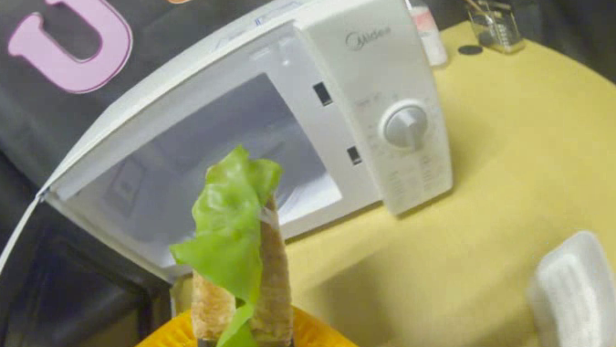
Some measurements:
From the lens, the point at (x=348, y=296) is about 10.9 in away.
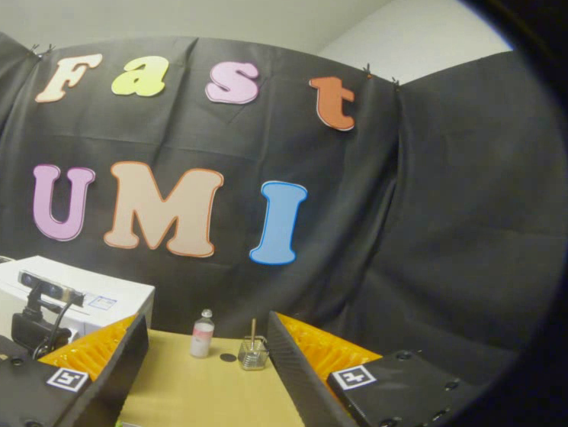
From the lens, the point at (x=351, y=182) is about 35.0 in away.
